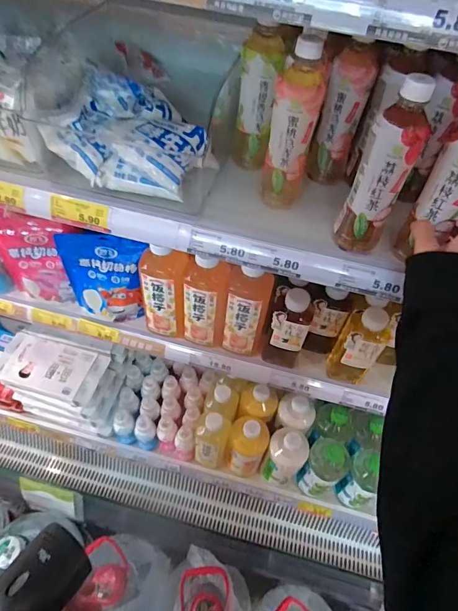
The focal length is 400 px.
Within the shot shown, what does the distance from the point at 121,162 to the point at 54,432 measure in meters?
0.855

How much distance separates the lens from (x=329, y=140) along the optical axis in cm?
58.2

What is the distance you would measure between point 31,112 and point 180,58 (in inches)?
17.74

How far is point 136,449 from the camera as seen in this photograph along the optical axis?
1.075 meters

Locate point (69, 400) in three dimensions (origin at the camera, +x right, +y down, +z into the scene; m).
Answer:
(-0.377, 0.225, 0.932)

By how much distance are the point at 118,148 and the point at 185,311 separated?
30.9 cm

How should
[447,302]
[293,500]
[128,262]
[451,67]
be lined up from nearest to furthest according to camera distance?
1. [447,302]
2. [451,67]
3. [128,262]
4. [293,500]

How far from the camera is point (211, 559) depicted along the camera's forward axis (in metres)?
0.994

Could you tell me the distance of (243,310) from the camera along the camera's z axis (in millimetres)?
693

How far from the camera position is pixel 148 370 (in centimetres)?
111.1

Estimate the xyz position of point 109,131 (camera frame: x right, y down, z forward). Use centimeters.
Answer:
(-15.7, -22.9, 52.1)

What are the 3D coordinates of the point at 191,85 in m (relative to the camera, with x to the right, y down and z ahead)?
(-0.084, -0.490, 0.880)

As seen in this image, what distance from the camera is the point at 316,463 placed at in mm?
943

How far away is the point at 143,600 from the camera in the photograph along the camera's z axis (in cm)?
95.1

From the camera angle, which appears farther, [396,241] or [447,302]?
[396,241]

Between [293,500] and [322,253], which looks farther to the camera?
[293,500]

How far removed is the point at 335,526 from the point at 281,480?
0.195 m

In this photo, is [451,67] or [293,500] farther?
[293,500]

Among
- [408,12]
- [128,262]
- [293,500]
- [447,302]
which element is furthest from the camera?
[293,500]

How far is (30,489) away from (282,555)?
687 millimetres

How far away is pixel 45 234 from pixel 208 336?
36.8cm

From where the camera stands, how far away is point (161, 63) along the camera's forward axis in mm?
835

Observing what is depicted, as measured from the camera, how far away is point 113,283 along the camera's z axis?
77.4 centimetres
